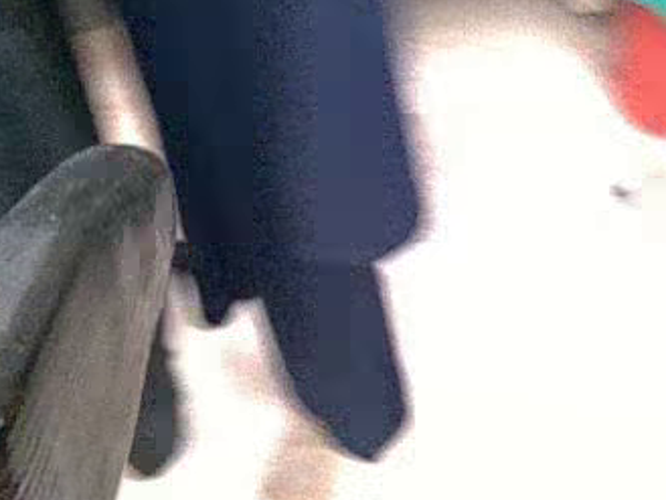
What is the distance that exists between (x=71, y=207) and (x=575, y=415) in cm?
82.0

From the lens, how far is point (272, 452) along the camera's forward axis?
2.643 ft

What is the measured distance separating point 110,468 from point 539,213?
0.953 metres

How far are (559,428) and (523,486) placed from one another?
75 millimetres

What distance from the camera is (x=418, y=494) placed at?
30.69 inches

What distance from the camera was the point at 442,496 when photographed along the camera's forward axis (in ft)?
2.553

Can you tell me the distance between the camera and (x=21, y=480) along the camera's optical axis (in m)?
0.060

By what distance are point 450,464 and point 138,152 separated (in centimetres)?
75.1

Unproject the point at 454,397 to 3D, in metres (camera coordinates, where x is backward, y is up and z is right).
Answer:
(-0.841, -0.150, 0.123)

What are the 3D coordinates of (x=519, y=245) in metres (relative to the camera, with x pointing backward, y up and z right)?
(-0.959, 0.005, 0.218)

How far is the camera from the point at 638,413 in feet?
2.729

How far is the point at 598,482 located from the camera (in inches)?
31.03

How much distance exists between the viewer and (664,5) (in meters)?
0.917

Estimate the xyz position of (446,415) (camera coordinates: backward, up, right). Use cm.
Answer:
(-82.9, -16.6, 11.3)

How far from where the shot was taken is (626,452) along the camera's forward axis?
0.808 metres

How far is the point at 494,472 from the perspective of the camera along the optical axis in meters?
0.794
